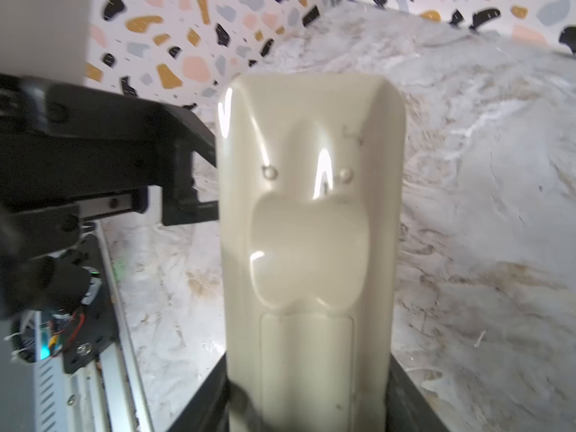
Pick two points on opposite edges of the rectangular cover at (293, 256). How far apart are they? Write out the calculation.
Real size ≈ 4.6 cm
Edge pixels: (221, 256), (395, 256)
Apparent size = 395 - 221 = 174 px
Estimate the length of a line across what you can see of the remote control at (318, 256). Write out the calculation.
Real size ≈ 4.6 cm
Edge pixels: (221, 256), (395, 256)
Apparent size = 395 - 221 = 174 px
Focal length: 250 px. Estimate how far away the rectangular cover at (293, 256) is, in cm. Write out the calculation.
Distance = focal length · real size / apparent size = 250 · 4.6 / 174 = 6.6 cm
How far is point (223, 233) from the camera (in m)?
0.066
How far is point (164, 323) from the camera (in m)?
0.319
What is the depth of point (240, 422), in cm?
7.1
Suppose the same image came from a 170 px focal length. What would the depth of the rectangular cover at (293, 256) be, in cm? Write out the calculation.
Distance = focal length · real size / apparent size = 170 · 4.6 / 174 = 4.5 cm
